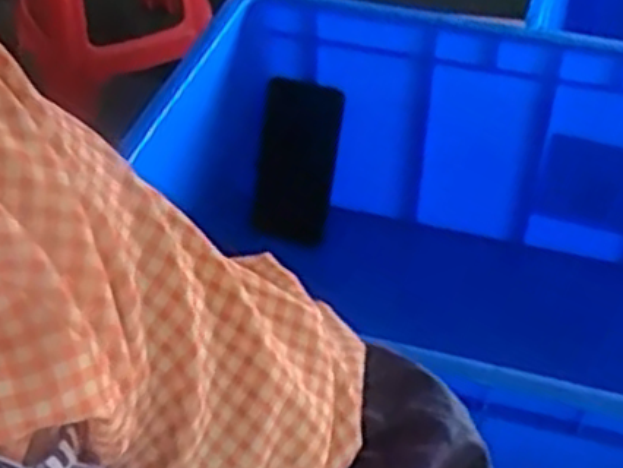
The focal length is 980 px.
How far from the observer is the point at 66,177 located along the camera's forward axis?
9.76 inches

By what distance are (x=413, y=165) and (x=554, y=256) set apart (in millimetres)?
176

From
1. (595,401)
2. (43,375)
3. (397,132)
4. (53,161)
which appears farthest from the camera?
(397,132)

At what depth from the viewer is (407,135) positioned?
984mm

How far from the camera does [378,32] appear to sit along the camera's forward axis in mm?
929

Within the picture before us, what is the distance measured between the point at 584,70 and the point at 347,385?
0.63 metres

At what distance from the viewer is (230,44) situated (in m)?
0.99

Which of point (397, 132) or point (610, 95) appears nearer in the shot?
point (610, 95)

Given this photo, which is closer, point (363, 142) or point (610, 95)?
point (610, 95)

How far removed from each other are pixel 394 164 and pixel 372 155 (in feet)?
0.08

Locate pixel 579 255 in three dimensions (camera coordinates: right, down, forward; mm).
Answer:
(277, 22, 1015)

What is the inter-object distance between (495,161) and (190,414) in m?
0.74

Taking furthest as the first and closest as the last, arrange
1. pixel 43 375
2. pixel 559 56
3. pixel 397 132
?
pixel 397 132 → pixel 559 56 → pixel 43 375

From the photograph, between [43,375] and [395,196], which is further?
[395,196]

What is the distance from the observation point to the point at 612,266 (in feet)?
3.29

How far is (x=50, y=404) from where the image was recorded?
0.22 m

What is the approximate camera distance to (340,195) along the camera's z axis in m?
1.02

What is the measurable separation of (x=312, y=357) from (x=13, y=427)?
0.421 feet

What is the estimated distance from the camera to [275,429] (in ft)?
1.00

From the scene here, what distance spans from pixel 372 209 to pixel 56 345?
0.82 metres

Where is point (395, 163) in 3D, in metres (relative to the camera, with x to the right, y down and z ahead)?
(0.086, -0.072, 1.005)

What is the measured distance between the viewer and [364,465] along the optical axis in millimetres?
334

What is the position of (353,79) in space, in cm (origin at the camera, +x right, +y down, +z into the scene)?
(4.1, -15.1, 96.4)
